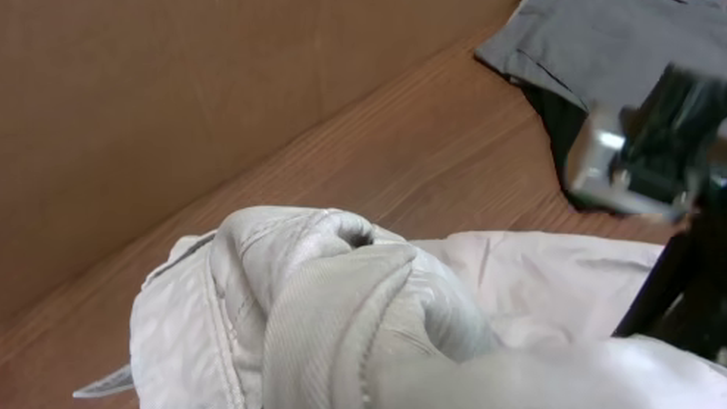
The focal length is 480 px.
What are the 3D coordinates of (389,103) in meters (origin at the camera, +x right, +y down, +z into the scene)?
(0.033, -0.134, 0.635)

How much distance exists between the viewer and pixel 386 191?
558mm

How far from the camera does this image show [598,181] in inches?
6.84

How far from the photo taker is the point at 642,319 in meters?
0.211

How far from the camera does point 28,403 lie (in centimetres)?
42.3

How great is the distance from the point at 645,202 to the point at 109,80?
14.53 inches

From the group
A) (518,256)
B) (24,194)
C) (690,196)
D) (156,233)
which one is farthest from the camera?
(156,233)

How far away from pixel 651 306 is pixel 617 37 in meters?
0.556

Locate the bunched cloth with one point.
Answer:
[333,336]

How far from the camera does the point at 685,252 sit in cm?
19.6

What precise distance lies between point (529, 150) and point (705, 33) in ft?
1.036

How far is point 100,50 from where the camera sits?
13.53 inches

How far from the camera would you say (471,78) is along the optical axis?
661 millimetres

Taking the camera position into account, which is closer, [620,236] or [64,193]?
[64,193]

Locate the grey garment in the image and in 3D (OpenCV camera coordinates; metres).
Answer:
(640, 27), at (0.369, -0.237, 0.653)

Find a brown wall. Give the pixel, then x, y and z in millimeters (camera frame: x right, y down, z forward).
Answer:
(156, 63), at (-172, -117, 385)

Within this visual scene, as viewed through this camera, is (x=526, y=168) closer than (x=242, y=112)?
No

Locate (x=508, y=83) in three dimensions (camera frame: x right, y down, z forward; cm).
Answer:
(19.5, -16.5, 65.7)

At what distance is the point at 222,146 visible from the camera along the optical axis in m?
0.509

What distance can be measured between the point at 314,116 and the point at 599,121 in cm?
44.2
